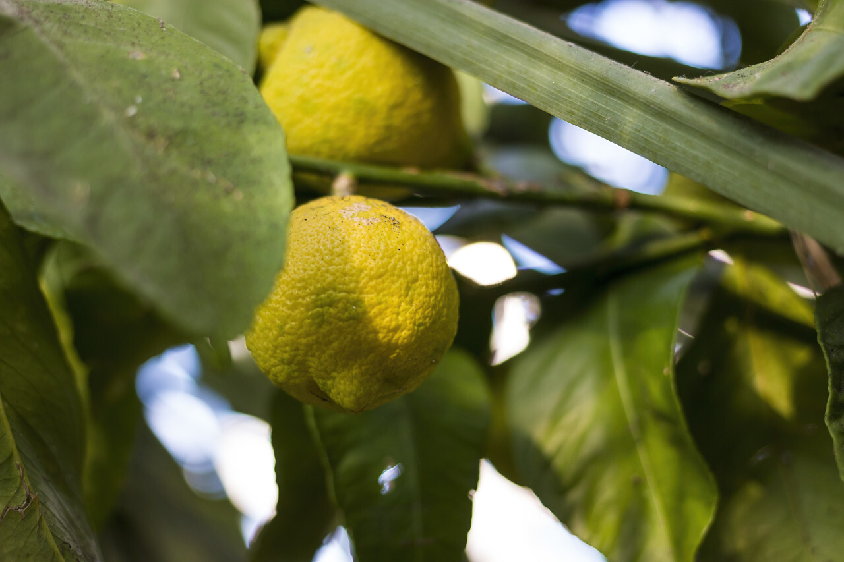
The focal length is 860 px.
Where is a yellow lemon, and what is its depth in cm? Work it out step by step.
Position in the image: (355, 306)
Edge pixels: (312, 403), (398, 209)
Size in pixels = √((398 - 312)² + (403 - 209)²) = 212 px
Real size ≈ 5.9 cm
Distance = focal length · real size / size in pixels = 860 · 5.9 / 212 = 23.9 cm
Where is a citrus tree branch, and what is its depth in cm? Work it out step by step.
Position in the image: (546, 196)
Edge pixels: (293, 162), (786, 230)
Size in pixels = √((786 - 293)² + (230 - 162)²) = 498 px
Real size ≈ 18.5 cm
Distance = focal length · real size / size in pixels = 860 · 18.5 / 498 = 31.9 cm
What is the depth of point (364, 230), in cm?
23.8
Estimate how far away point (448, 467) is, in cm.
29.3
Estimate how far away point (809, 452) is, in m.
0.308
